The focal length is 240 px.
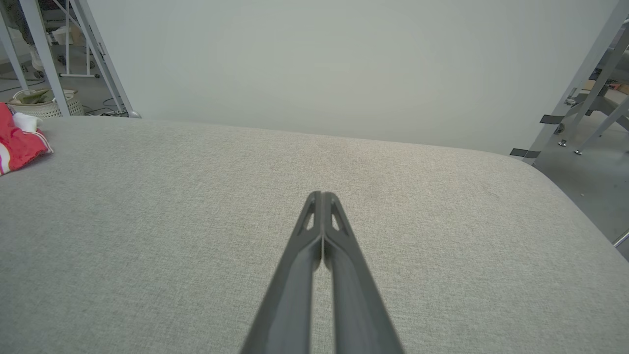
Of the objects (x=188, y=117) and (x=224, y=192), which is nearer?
(x=224, y=192)

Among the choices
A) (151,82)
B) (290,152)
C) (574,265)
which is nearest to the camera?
(574,265)

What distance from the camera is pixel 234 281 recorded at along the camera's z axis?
217mm

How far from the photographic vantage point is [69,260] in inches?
8.91

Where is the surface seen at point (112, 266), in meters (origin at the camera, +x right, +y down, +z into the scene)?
(-0.193, 0.087, 0.224)

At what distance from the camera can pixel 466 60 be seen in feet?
1.61

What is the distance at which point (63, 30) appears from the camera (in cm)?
188.9

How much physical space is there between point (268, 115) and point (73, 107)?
3.720ft

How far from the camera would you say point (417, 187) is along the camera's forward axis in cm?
33.3

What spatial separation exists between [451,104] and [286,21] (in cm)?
41.9

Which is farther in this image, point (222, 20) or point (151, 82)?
point (151, 82)

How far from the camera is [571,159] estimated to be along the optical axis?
118.9cm

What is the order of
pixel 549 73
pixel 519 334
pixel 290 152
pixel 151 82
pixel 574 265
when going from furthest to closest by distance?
1. pixel 151 82
2. pixel 549 73
3. pixel 290 152
4. pixel 574 265
5. pixel 519 334

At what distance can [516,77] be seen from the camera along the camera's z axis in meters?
0.49

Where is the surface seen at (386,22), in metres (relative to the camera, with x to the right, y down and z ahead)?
(0.150, -0.313, 0.484)

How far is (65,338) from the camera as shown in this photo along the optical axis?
0.586 feet

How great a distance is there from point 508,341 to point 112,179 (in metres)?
0.47

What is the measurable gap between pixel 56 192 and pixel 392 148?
1.647 ft

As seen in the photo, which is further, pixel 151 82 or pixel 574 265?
pixel 151 82

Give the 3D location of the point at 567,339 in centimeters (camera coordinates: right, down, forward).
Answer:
(21.6, 13.9, 18.9)

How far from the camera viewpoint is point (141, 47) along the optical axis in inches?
25.33

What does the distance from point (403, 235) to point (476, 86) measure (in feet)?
1.46

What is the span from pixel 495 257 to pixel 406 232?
93mm
